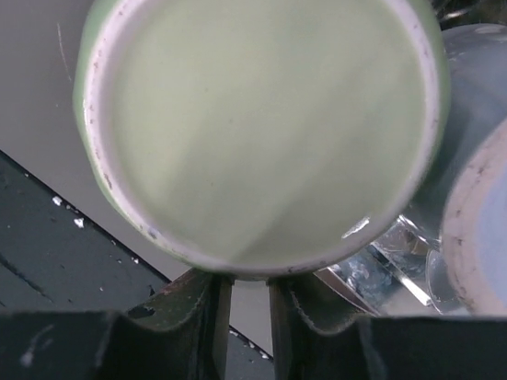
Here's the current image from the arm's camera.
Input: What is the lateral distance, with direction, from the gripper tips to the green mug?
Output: 0.004 m right
